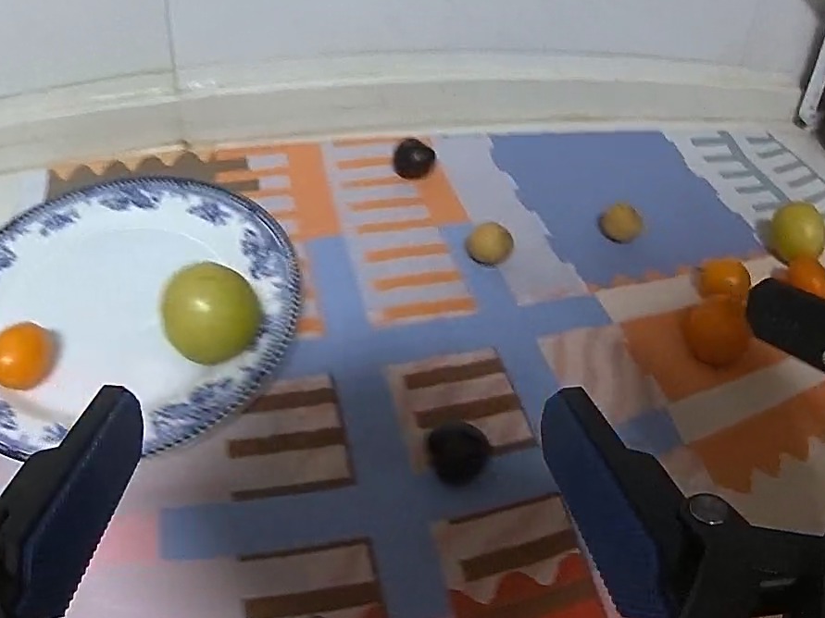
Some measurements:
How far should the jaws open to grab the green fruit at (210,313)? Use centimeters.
4.7 cm.
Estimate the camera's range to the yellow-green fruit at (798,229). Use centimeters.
31.6 cm.
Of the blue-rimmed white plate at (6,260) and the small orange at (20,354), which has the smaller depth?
The small orange.
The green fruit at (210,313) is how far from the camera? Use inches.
9.8 in.
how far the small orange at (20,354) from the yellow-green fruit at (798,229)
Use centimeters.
49.9 cm.
